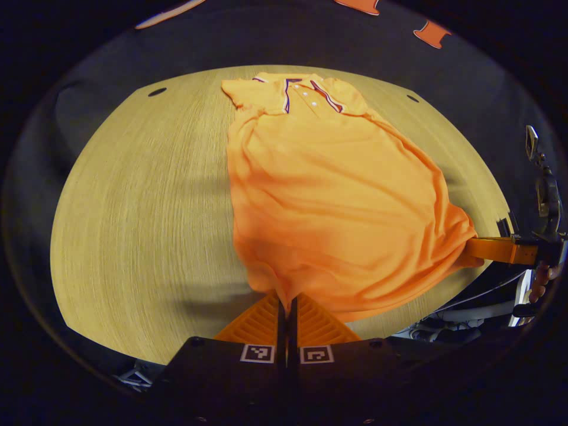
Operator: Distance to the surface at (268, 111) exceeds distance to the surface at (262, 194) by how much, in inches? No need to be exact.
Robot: 3 inches.
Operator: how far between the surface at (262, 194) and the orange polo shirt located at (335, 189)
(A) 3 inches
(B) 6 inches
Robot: A
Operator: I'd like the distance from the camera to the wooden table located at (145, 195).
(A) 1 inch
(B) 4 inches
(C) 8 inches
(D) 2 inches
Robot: C
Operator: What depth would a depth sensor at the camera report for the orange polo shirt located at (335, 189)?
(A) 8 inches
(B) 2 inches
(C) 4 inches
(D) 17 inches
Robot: A
